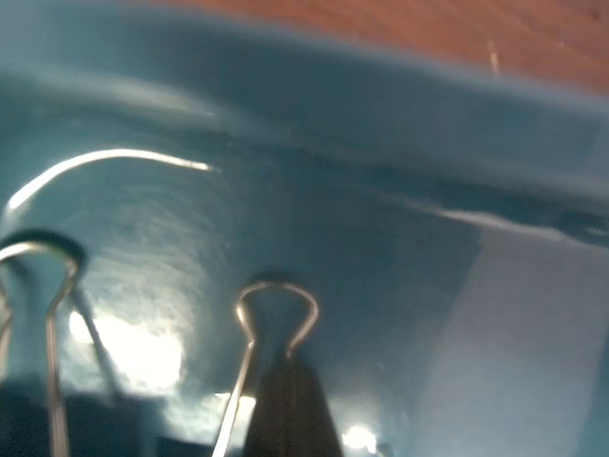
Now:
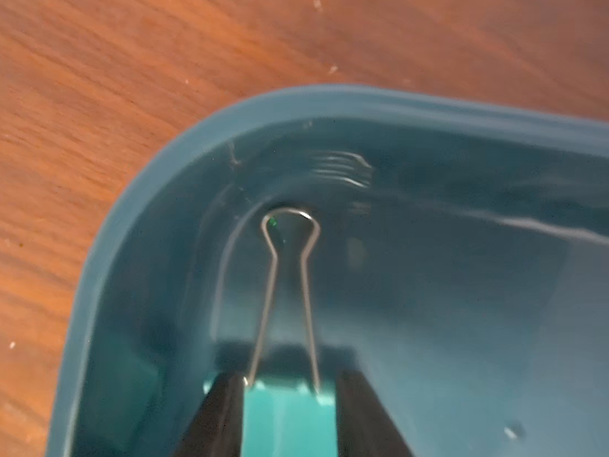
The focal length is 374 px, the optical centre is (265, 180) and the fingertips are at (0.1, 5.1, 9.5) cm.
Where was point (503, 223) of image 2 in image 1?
[391, 204]
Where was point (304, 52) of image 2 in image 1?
out of view
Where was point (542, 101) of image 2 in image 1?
[458, 18]
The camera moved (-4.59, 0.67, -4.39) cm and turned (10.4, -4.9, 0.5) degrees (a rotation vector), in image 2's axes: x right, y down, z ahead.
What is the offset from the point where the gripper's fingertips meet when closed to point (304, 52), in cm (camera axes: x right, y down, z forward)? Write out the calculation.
Same point in image 1: out of view, so can't triangulate
Estimated depth ≈ 14.0 cm
Right of the camera ≈ 1.4 cm
Down from the camera ≈ -4.5 cm
From the fingertips = (right, down, depth) − fingertips = (1.4, -4.5, 14.0) − (0.1, 5.1, 9.5) = (1.3, -9.6, 4.5) cm
Between the fingers? no
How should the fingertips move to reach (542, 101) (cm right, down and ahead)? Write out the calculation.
Same point in image 1: (458, 18)
Lens distortion: small
Corrected for the turn = (458, 18) rotated by (-10.4, 4.9, -0.5) degrees = (486, 86)
Parallax in x = 486 − 542 = -56 px
Pixels from centre = 486 − 265 = 221 px
Depth = (focal length × move right − pixels from centre × move ahead) ÷ parallax = (374 × (-4.59) − 221 × (-4.39)) ÷ (-56) = (-1716.66 − (-970.19)) ÷ (-56) = -746.47 ÷ (-56) = 13.3 cm
Right of the camera ≈ 9.8 cm
Down from the camera ≈ -2.6 cm
From the fingertips = (right, down, depth) − fingertips = (9.8, -2.6, 13.3) − (0.1, 5.1, 9.5) = (9.7, -7.7, 3.8) cm
Between the fingers? no
